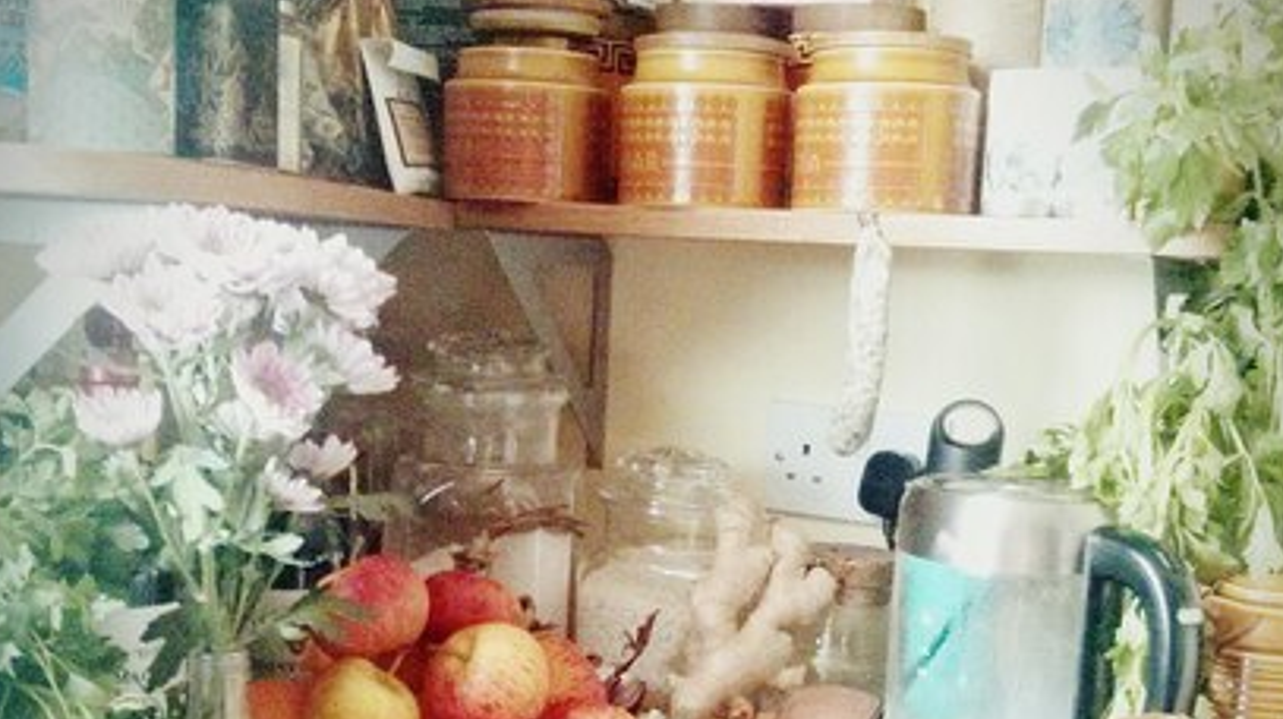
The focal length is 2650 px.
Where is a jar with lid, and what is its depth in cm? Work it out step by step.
Location: (490, 471)
Edges: (464, 332), (534, 616)
Size in pixels = √((534 − 464)² + (616 − 332)²) = 292 px
True size ≈ 20.6 cm
Depth = focal length × true size / size in pixels = 2650 × 20.6 / 292 = 187.0 cm
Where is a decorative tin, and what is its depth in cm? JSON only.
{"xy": [102, 14], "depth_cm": 140.4}
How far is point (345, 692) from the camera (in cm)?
145.6
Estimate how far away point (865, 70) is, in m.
1.634
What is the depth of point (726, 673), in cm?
168.5
